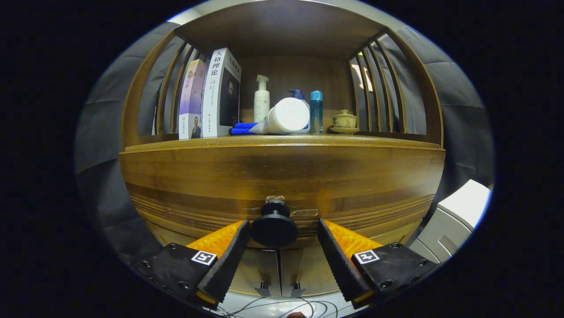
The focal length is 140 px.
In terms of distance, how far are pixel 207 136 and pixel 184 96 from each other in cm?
12.7

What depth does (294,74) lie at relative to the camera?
417 mm

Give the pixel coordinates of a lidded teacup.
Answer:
[344, 121]

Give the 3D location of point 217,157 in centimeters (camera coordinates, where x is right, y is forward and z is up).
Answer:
(-6.2, 12.2, 0.8)

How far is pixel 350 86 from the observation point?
0.428m

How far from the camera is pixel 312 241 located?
0.143 metres

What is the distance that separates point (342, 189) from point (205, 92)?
31.4 cm

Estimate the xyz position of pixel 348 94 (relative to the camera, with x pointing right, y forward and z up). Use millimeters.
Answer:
(233, 437, 299)

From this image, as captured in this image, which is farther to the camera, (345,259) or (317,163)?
(317,163)

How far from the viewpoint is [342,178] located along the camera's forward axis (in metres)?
0.130

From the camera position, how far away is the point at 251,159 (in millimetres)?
123

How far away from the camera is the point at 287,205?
13.5 centimetres

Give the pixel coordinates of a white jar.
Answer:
[288,116]

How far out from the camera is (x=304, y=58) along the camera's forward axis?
39.7 cm

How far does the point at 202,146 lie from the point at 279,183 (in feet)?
0.275

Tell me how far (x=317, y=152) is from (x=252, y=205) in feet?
0.279

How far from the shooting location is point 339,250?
81 mm

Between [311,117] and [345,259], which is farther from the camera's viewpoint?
[311,117]

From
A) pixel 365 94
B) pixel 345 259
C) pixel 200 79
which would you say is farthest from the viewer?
pixel 365 94
